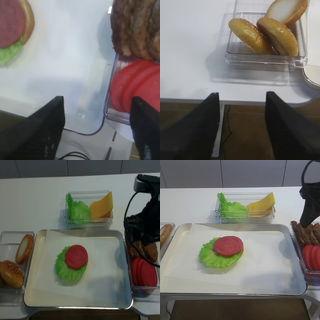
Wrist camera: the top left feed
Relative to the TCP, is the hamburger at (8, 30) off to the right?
no

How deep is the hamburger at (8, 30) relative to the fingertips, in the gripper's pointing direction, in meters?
approx. 0.158 m

